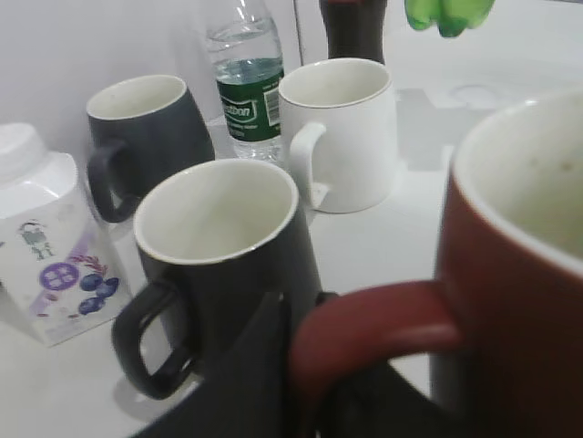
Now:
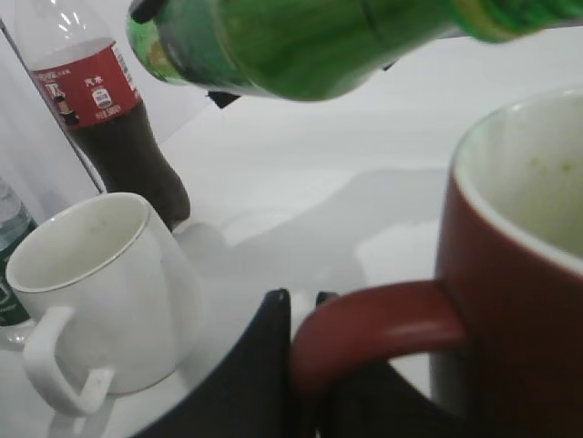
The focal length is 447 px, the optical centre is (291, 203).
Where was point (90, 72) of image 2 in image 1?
out of view
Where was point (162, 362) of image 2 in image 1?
[360, 199]
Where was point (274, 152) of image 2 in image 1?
[471, 79]
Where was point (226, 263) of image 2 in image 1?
[414, 152]
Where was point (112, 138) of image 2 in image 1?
[356, 18]
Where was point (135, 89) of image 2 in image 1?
out of view
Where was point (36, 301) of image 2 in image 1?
[299, 113]
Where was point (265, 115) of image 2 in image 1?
[466, 46]
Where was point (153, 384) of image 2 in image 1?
[347, 213]
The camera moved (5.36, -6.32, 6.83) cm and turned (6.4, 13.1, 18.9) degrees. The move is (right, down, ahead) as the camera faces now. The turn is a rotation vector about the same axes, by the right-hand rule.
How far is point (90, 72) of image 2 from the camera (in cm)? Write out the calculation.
In image 1: out of view, so can't triangulate
Estimated depth ≈ 31.8 cm
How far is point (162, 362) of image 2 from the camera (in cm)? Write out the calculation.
In image 1: (360, 199)
Lens distortion: small
With the camera's turn undone = (360, 199) rotated by (-6.4, -13.1, -18.9) degrees = (262, 243)
Disparity in y = 243 − 362 = -119 px
Pixels from centre = 243 − 203 = 40 px
Depth = (focal length × move down − pixels from centre × move ahead) ÷ disparity = (447 × (-6.32) − 40 × 6.83) ÷ (-119) = (-2825.04 − 273.2) ÷ (-119) = -3098.24 ÷ (-119) = 26.0 cm
